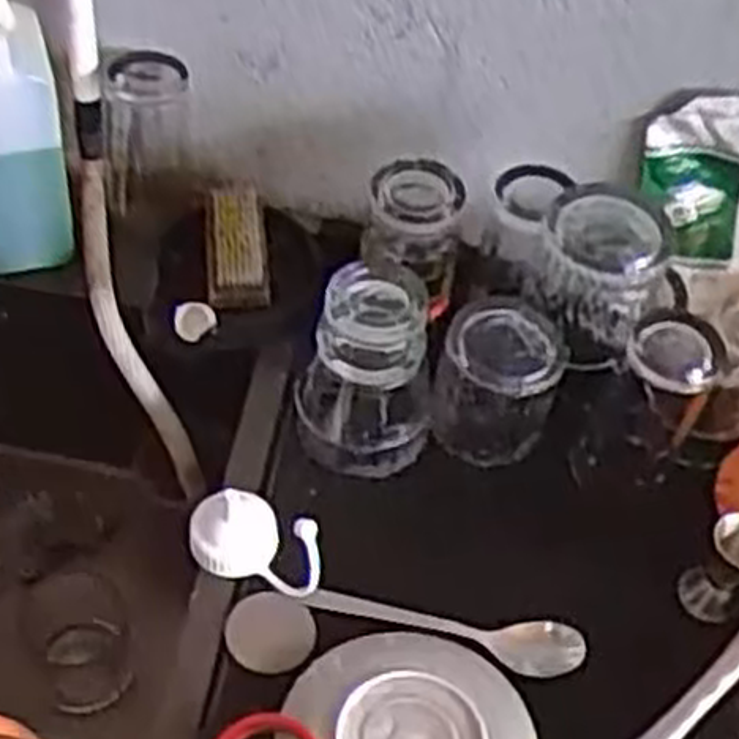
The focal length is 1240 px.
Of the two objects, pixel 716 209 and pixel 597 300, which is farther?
pixel 716 209

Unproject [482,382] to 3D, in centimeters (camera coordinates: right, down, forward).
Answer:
(7.7, 1.0, 86.0)

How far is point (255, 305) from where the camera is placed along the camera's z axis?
94.8cm

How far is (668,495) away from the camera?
2.933 feet

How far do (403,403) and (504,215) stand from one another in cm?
14.9

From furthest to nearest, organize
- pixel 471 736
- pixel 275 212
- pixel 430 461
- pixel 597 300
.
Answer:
pixel 275 212, pixel 430 461, pixel 597 300, pixel 471 736

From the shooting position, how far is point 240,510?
2.748ft

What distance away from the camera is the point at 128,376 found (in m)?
0.974

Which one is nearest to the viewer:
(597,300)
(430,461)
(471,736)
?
(471,736)

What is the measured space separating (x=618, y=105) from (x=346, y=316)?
272mm

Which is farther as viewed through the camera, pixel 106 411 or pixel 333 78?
pixel 106 411

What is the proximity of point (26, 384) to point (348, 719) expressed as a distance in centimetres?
48.2

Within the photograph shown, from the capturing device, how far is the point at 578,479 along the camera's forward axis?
0.908 metres

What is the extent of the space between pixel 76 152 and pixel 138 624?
15.29 inches

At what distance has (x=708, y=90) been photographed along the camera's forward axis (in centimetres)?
91.2

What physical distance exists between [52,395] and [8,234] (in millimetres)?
171

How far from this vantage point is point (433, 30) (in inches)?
35.88

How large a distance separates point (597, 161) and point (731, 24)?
143mm

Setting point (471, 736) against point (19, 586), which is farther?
point (19, 586)

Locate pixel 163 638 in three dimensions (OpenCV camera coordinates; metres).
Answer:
(-0.170, 0.222, 1.006)

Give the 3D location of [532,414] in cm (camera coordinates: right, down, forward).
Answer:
(11.4, 3.2, 88.1)

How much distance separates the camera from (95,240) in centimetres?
102.4

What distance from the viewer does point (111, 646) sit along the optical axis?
39.87 inches
